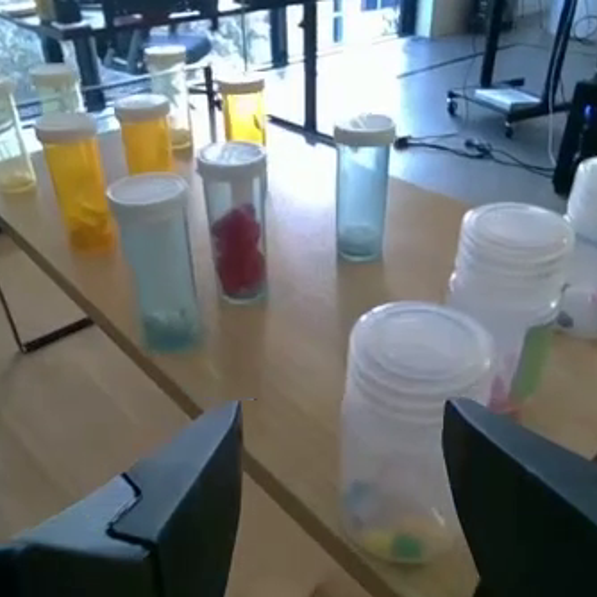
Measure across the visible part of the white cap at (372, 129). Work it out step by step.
Real size ~ 2.4 cm
Opposite edges: (335, 129), (394, 129)
Size in pixels = 394 - 335 = 59 px
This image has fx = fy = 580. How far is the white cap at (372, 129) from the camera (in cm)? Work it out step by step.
Depth = focal length * real size / size in pixels = 580 * 2.4 / 59 = 23.6 cm
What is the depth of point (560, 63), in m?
3.124
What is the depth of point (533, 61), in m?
4.018
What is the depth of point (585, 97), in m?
2.347
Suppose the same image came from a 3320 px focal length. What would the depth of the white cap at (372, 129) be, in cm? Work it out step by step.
Depth = focal length * real size / size in pixels = 3320 * 2.4 / 59 = 135.1 cm
